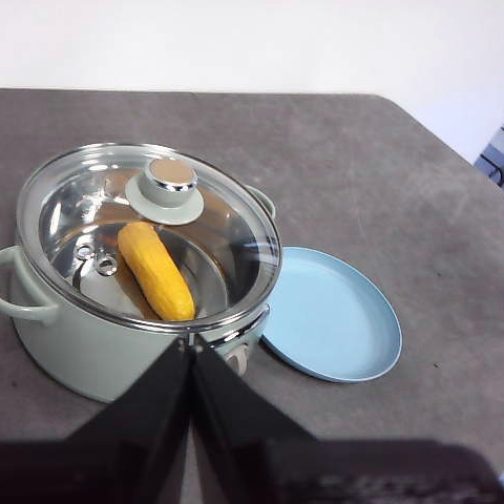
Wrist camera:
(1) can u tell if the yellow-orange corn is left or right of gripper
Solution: Left
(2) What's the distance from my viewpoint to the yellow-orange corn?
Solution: 45.4 cm
